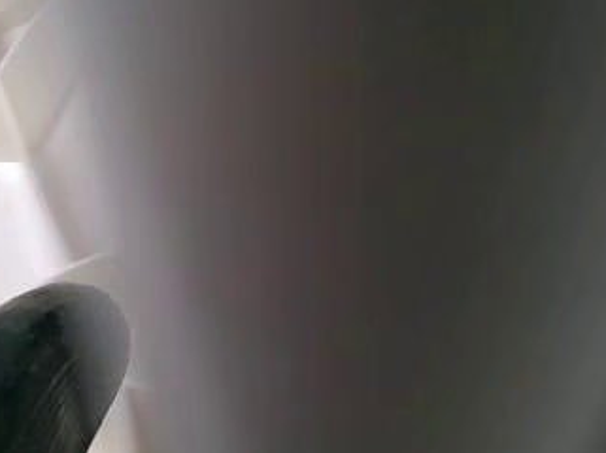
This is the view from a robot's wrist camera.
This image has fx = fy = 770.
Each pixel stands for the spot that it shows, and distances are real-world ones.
From point <91, 304> to point <106, 302> it is 0.3 inches.
Relative to the camera, point <106, 302> is deeper than point <50, 435> by 1.0 inches.
Point <91, 304> has a depth from the camera of 3.7 inches.
Along the camera's viewing axis, point <46, 401> is 3.0 inches out.
